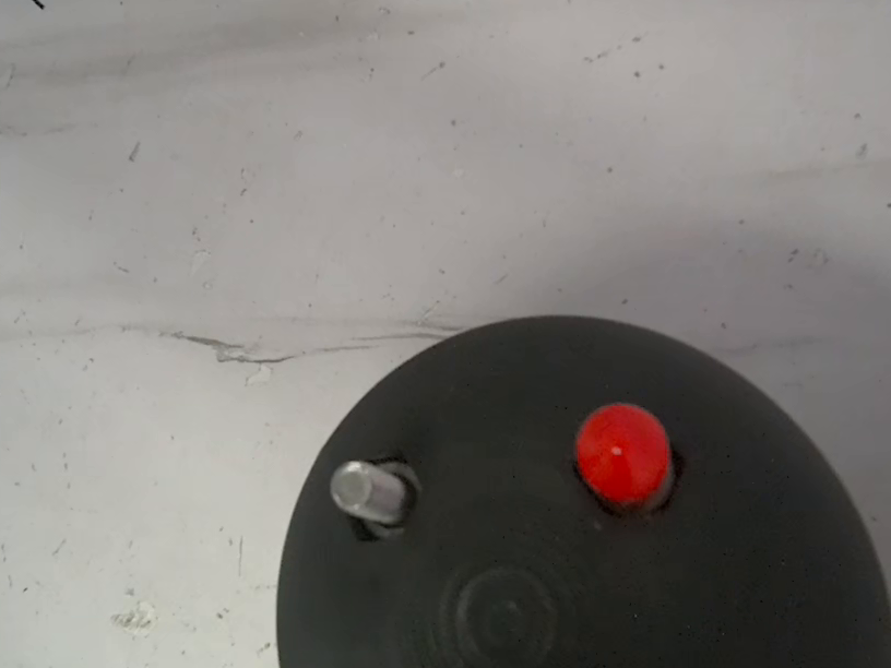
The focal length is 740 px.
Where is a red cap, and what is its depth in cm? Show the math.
Pixel: (624, 444)
Endpoints: (575, 457), (670, 457)
Size in pixels = 670 - 575 = 95 px
True size ≈ 1.2 cm
Distance = focal length * true size / size in pixels = 740 * 1.2 / 95 = 9.3 cm
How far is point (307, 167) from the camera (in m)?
0.284
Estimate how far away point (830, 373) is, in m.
0.202
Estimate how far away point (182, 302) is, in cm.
29.3
